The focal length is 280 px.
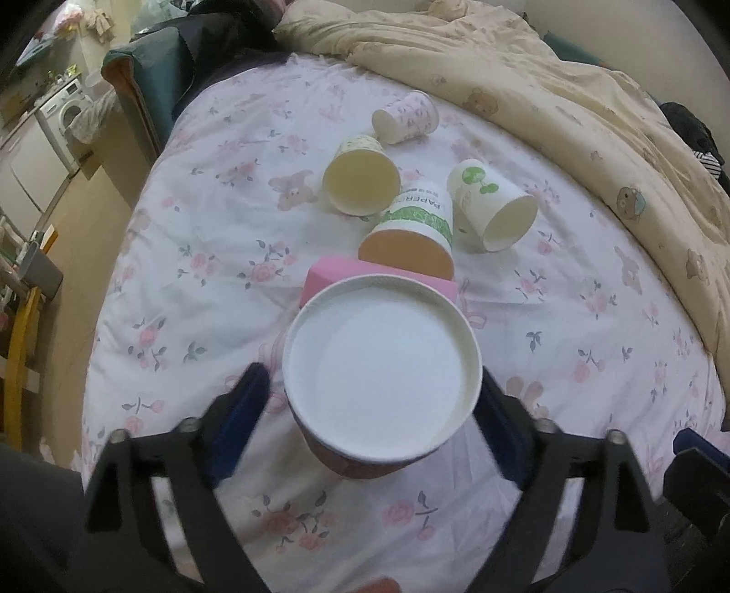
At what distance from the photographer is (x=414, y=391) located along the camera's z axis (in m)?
0.07

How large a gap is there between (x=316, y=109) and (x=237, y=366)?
393 millimetres

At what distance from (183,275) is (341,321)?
0.21 meters

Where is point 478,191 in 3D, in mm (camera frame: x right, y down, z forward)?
(103, -93, 232)

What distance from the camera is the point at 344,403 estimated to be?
72 millimetres

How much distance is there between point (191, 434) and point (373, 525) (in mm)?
145

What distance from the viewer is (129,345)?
17.9 centimetres

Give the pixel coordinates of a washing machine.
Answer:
[68,109]

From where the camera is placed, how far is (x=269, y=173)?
0.29 meters

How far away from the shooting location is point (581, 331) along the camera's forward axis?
21.5 centimetres

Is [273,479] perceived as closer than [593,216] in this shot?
Yes

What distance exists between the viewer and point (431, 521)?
0.455ft

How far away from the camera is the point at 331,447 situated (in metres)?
0.06

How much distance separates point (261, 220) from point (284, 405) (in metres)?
0.18

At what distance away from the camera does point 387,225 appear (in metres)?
0.19

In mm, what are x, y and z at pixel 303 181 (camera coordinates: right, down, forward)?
(-70, -123, 288)

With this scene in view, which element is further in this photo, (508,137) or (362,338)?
(508,137)

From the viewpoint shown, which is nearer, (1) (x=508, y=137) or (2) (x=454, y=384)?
(2) (x=454, y=384)
